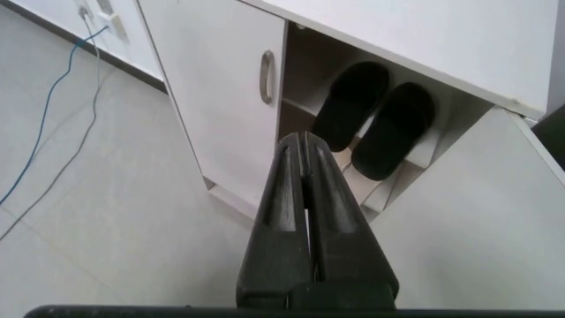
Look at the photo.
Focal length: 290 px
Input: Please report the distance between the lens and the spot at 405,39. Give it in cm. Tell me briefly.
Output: The estimated depth of the spot at 405,39 from the camera is 36.9 cm.
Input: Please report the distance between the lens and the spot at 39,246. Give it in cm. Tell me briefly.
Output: The estimated depth of the spot at 39,246 from the camera is 108.8 cm.
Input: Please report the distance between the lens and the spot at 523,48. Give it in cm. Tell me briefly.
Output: The estimated depth of the spot at 523,48 from the camera is 38.1 cm.
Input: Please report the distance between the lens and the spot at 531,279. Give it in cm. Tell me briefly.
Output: The estimated depth of the spot at 531,279 from the camera is 34.2 cm.
